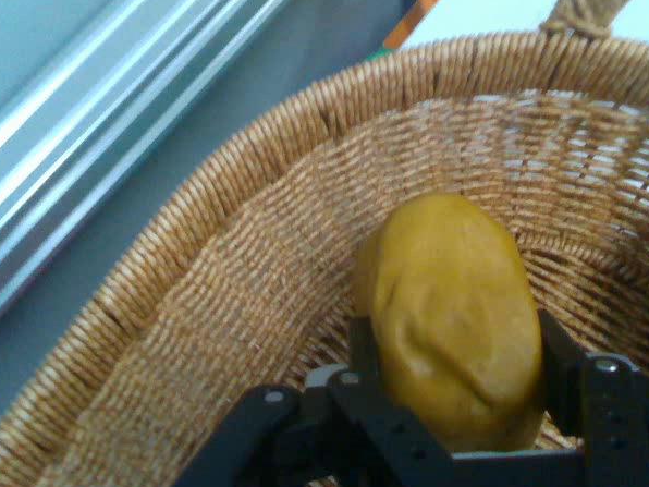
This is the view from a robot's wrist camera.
I'd like to know the distance between the spot at pixel <193, 300> and the yellow-brown potato at pixel <453, 317>. ~10.6 cm
Is the yellow-brown potato at pixel <453, 317> nearer the camera than the spot at pixel <133, 413>, or is it the reverse? the yellow-brown potato at pixel <453, 317>
Range to the spot at pixel <339, 319>? ~25.8 cm
What distance separates the spot at pixel <339, 319> from the spot at pixel <405, 105>? ~8.6 cm
Estimate how far from the lens the spot at pixel <174, 332> is. ~23.0 cm
Depth of the spot at pixel <193, 300> from the viewer? ~23.2 cm
From where the camera is, is the spot at pixel <28, 168> the more distant one compared to the spot at pixel <519, 233>? (yes/no) yes
How far would I have to move to get from the spot at pixel <28, 168> to the spot at pixel <519, 233> in a straight line? ~29.2 cm
